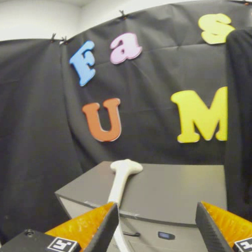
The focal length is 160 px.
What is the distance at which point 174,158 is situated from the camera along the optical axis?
0.88 m

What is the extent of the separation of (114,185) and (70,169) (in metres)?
0.80

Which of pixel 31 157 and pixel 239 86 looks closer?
pixel 239 86

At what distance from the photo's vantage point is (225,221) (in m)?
0.08

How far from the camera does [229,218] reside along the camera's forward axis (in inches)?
3.40

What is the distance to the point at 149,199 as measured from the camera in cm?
38.3

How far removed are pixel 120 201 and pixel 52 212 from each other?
2.924 ft

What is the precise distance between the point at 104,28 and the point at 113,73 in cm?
43.1

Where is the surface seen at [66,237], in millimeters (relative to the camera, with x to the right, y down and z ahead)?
(-46, 81, 77)

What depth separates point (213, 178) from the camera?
42.4 centimetres

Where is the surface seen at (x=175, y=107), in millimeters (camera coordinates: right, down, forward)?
(253, -115, 816)

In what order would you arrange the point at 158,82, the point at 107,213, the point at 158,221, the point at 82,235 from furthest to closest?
the point at 158,82, the point at 158,221, the point at 107,213, the point at 82,235

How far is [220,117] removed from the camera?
0.70 metres

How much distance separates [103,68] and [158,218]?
3.189 ft

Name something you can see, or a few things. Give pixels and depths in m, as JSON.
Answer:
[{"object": "white garment steamer", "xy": [125, 174], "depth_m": 0.485}, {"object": "grey cabinet", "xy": [166, 194], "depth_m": 0.393}]

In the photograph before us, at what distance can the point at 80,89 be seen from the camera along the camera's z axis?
3.546 ft

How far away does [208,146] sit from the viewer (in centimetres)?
76.4

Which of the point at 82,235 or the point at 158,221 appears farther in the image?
the point at 158,221
